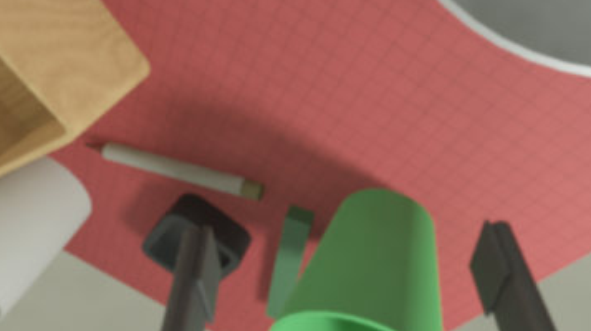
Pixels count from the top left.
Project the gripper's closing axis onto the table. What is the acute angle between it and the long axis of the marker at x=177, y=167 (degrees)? 5 deg.
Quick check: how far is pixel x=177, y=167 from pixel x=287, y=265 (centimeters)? 10.6cm.
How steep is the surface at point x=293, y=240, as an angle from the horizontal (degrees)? 0 deg.
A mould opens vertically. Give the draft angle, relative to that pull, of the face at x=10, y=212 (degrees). 2 deg.
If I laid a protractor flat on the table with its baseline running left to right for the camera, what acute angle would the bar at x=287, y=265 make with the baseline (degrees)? 81 deg.
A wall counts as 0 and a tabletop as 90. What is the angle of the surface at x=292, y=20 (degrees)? 90 deg.
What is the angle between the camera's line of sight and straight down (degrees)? 45 deg.
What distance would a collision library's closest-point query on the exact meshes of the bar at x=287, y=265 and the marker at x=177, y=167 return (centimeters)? 1.9cm.
